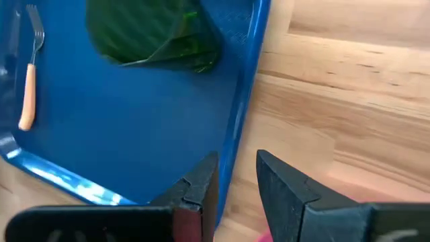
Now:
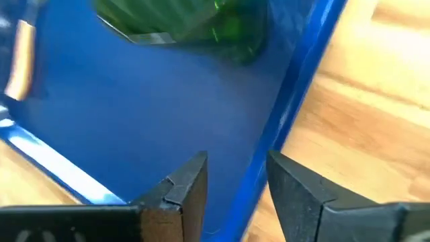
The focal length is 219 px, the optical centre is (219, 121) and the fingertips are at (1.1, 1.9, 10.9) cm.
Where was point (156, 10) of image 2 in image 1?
[136, 43]
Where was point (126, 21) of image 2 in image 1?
[114, 52]
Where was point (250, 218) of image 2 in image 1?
[227, 195]
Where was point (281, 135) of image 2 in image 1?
[240, 125]
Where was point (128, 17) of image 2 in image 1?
[115, 49]
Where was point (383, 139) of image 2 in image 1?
[313, 113]
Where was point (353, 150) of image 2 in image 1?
[294, 125]
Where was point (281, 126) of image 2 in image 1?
[238, 119]
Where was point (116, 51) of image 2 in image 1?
[108, 77]
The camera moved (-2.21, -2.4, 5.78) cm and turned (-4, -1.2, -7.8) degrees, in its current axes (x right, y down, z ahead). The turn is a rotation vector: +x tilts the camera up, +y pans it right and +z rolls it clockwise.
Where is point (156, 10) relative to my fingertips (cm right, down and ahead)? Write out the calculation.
Same point in image 1: (136, 43)
Lens distortion: small
With the camera's turn undone = (136, 43) rotated by (4, 1.2, 7.8) degrees = (151, 15)
Shift in x = 151 - 156 = -5 px, too small to triangulate
Depth ~ 11.0 cm
Right of the camera = (x - centre x) * depth / focal length = (156 - 219) * 11.0 / 219 = -3.2 cm
Down from the camera = (y - centre y) * depth / focal length = (10 - 121) * 11.0 / 219 = -5.6 cm
Offset = (right, down, depth) - fingertips = (-3.2, -5.6, 11.0) - (1.1, 1.9, 10.9) = (-4.3, -7.5, 0.1) cm
Would closing now pinch that exact spot? no
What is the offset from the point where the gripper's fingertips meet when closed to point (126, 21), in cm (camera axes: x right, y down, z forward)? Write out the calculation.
Same point in image 1: (114, 52)
Lens distortion: small
With the camera's turn undone = (114, 52) rotated by (4, 1.2, 7.8) degrees = (128, 22)
Shift in x = 128 - 126 = 2 px, too small to triangulate
Depth ~ 10.8 cm
Right of the camera = (x - centre x) * depth / focal length = (126 - 219) * 10.8 / 219 = -4.6 cm
Down from the camera = (y - centre y) * depth / focal length = (21 - 121) * 10.8 / 219 = -4.9 cm
Offset = (right, down, depth) - fingertips = (-4.6, -4.9, 10.8) - (1.1, 1.9, 10.9) = (-5.7, -6.8, -0.1) cm
Would closing now pinch that exact spot? no
